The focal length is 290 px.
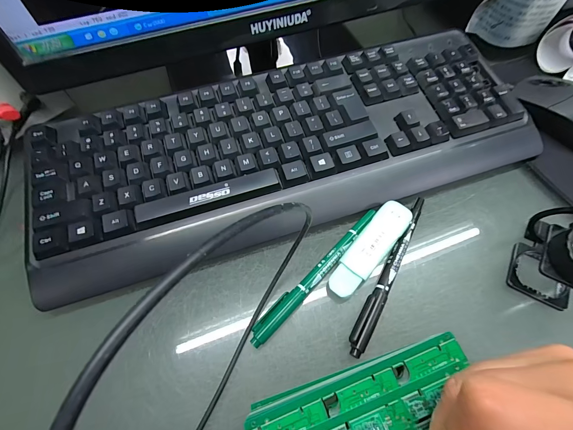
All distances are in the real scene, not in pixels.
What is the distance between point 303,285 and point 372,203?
0.092 meters

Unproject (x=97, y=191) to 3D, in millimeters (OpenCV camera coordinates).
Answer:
(-146, -18, 221)

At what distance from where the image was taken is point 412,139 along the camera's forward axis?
24.8cm

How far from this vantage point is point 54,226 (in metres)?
0.209

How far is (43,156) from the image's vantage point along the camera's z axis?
23.1 centimetres

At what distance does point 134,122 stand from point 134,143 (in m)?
0.022

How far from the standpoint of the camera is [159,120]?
0.248m

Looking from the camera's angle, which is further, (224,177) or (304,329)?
(224,177)

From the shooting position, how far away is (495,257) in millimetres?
228

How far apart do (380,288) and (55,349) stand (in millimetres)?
335

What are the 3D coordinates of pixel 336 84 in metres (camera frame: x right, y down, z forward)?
(0.047, -0.123, 0.268)

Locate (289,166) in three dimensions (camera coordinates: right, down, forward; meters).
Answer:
(0.002, -0.040, 0.234)

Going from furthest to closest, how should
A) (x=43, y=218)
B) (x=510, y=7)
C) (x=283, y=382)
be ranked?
(x=510, y=7) > (x=43, y=218) > (x=283, y=382)

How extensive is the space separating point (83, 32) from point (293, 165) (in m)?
0.190

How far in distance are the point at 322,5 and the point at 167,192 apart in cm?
21.7

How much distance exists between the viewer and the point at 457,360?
164 mm

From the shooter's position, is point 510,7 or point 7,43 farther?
point 510,7

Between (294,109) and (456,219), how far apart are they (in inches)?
6.70

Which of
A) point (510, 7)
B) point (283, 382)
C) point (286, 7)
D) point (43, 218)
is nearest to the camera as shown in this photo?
point (283, 382)

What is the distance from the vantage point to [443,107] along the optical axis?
0.859ft

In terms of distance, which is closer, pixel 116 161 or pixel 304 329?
pixel 304 329

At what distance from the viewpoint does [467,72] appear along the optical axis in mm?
276

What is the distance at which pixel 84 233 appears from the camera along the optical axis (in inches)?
8.21
